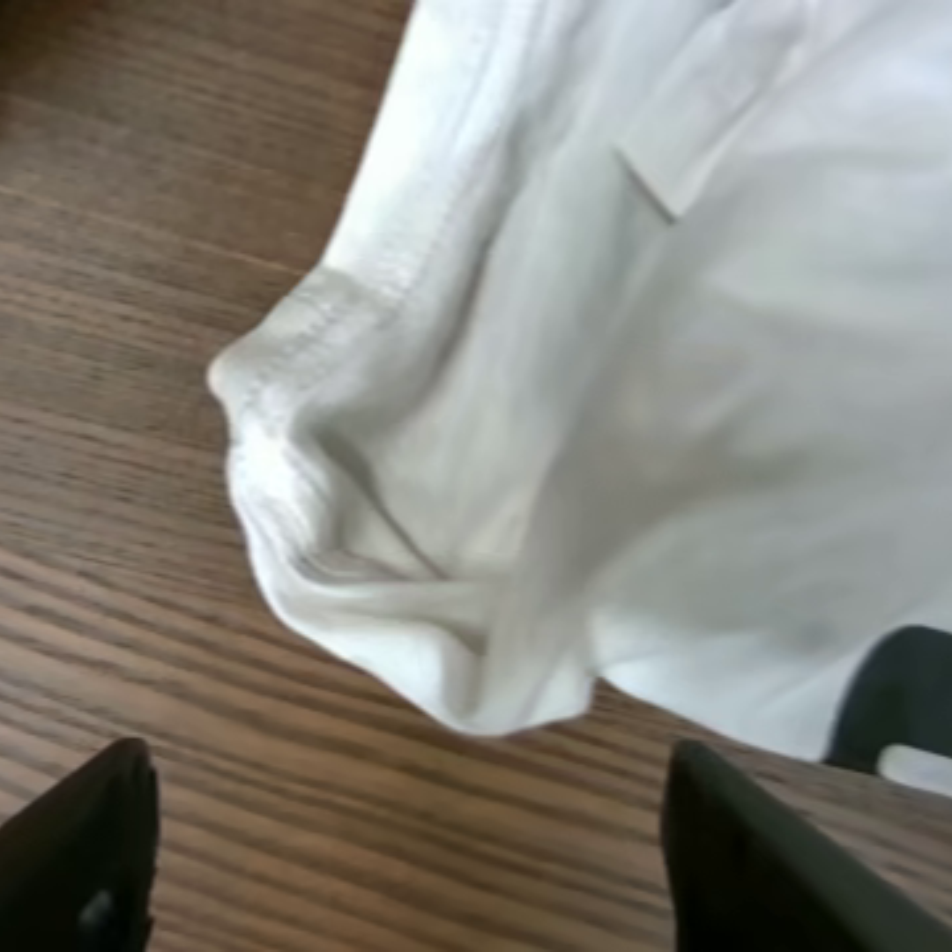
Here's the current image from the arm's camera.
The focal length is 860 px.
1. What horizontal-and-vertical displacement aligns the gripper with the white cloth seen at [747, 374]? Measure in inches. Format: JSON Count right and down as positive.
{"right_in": 2.4, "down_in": -0.8}
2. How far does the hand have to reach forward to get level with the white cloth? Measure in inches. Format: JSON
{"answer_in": 3.1}
